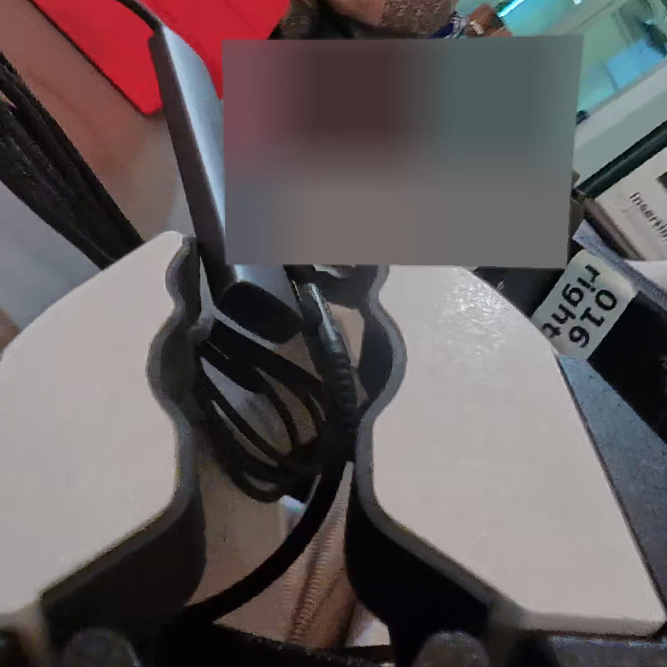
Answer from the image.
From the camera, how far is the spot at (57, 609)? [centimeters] 6.4 centimeters
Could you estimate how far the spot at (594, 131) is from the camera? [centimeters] 291.7 centimeters
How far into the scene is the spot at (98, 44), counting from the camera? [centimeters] 33.9 centimeters
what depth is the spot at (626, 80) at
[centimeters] 418.6 centimeters
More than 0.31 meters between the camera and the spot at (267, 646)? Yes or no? No
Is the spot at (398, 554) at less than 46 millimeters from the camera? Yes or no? No
